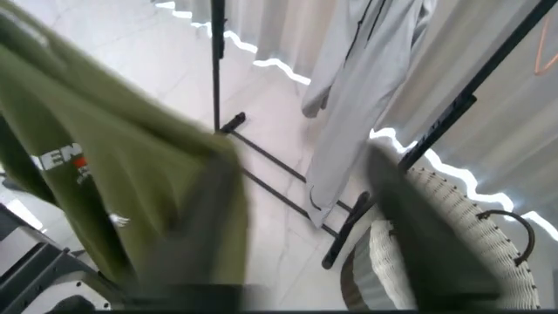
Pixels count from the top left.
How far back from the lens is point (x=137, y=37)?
1.683 m

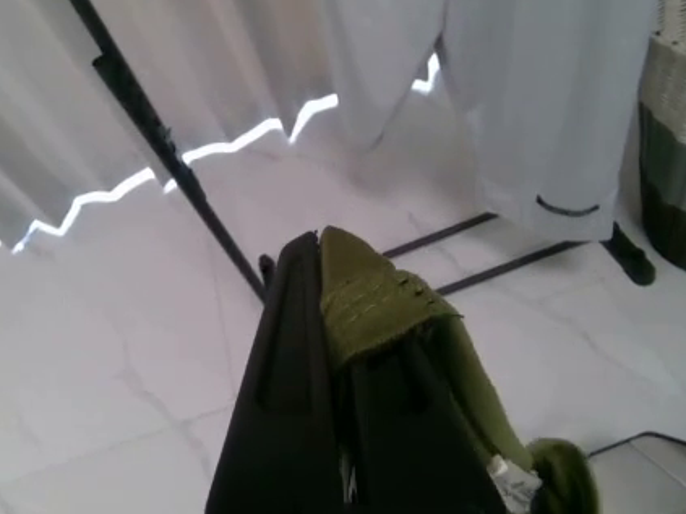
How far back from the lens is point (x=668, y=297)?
1.082 m

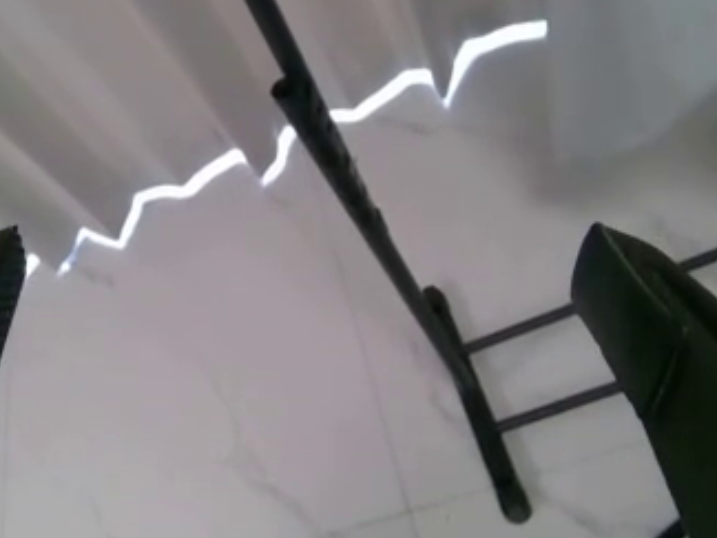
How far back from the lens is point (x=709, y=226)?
1.209 m

